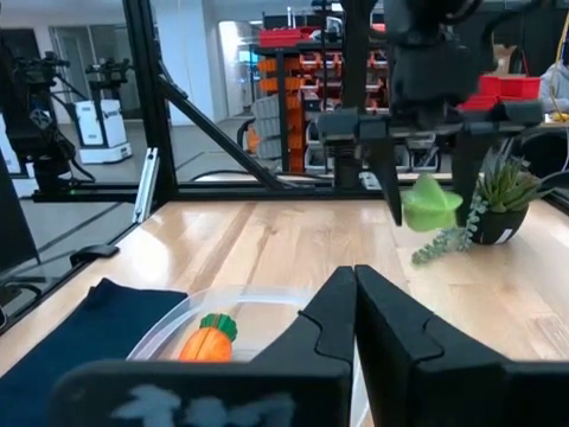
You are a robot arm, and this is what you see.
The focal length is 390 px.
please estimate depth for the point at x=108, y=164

about 363.6 centimetres

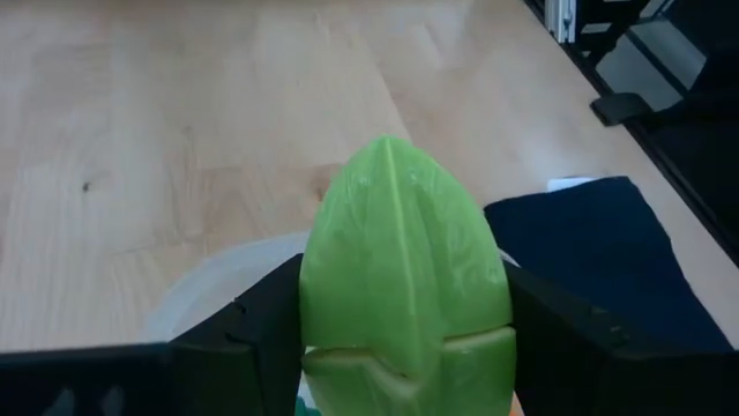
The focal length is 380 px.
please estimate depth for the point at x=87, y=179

about 21.2 centimetres

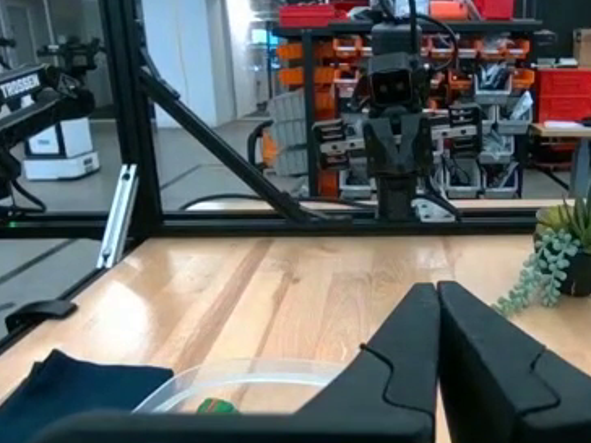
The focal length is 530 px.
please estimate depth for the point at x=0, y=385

about 43.0 centimetres

